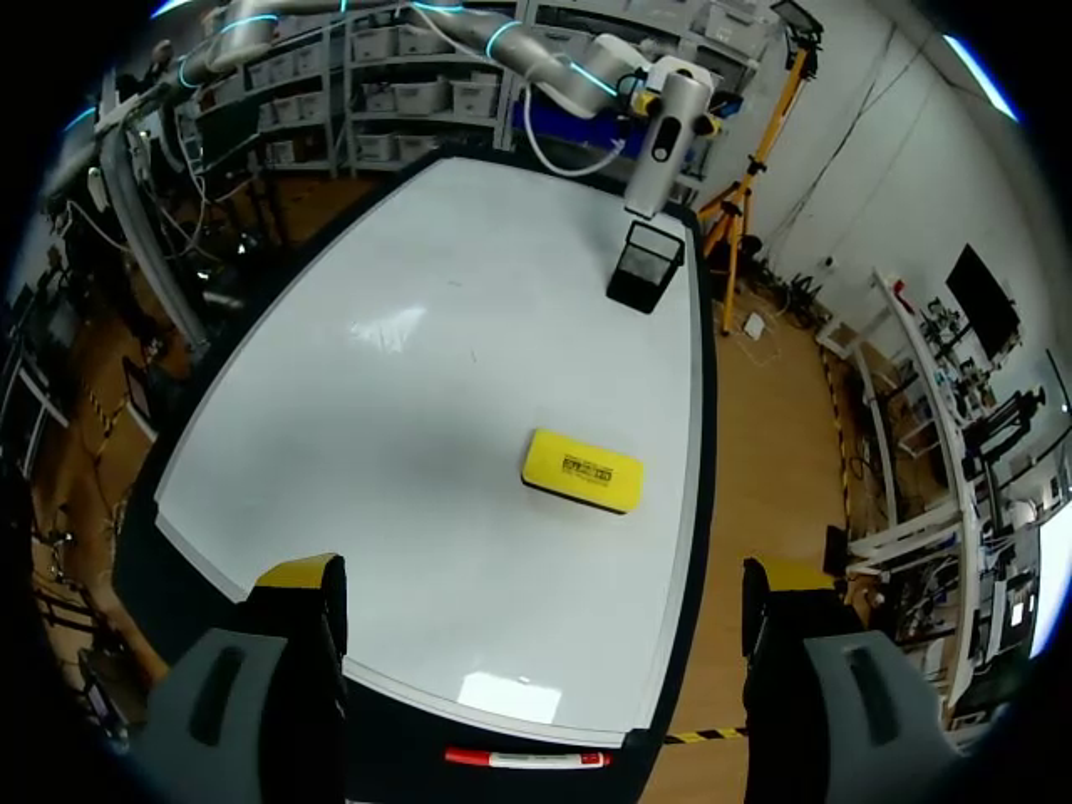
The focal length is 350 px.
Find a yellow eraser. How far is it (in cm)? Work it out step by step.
Position in the image: (593, 476)
Edges: (528, 454), (640, 491)
Apparent size = sqrt((640 - 528)^2 + (491 - 454)^2) = 118 px
Physical size: about 10.6 cm
Distance = focal length * physical size / apparent size = 350 * 10.6 / 118 = 31.4 cm
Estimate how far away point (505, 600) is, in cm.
26.5
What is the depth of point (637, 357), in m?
0.425
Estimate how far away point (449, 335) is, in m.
0.391
